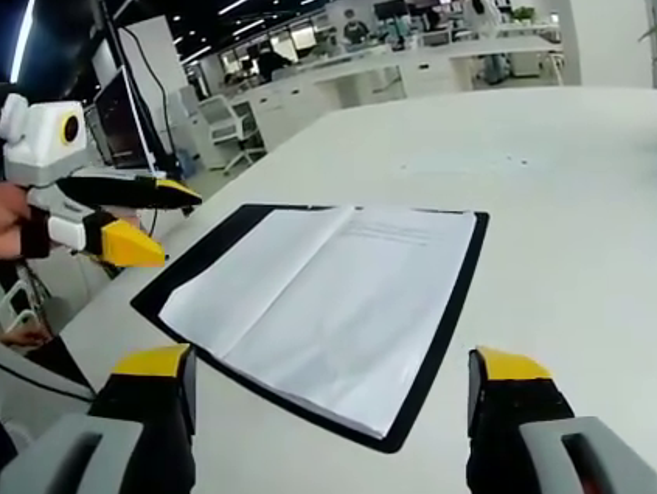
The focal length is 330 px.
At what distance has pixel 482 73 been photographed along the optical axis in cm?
365.6

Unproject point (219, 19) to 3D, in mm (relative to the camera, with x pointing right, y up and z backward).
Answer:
(-1926, 3933, -4518)

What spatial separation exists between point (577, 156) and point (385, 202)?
358 millimetres

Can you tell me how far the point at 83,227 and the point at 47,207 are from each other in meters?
0.041

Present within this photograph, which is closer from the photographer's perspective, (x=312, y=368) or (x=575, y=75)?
(x=312, y=368)

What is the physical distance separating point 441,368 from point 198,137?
12.512ft

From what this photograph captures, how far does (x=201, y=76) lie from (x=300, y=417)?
5.934 metres

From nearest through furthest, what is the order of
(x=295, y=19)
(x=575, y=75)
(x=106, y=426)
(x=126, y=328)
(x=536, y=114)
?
(x=106, y=426) < (x=126, y=328) < (x=536, y=114) < (x=575, y=75) < (x=295, y=19)

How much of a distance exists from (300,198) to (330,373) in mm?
410

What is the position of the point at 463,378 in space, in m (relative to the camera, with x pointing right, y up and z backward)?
(0.110, -0.110, -0.239)

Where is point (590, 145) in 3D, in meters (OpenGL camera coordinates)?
(0.493, 0.173, -0.447)

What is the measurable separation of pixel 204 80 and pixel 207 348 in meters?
5.790

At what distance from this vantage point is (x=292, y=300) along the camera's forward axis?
0.375 meters

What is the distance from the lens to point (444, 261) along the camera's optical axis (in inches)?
13.83

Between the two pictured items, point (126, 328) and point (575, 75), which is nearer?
point (126, 328)

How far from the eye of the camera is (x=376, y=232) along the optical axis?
434mm

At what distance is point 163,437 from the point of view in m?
0.087

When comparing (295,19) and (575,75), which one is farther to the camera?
(295,19)

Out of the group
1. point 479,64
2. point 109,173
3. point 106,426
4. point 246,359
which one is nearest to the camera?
point 106,426

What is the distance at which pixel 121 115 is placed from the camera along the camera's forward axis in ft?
1.875

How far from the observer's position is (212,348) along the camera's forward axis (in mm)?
345

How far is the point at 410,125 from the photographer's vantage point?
0.802 meters

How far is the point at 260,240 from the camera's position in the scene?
52.8 centimetres
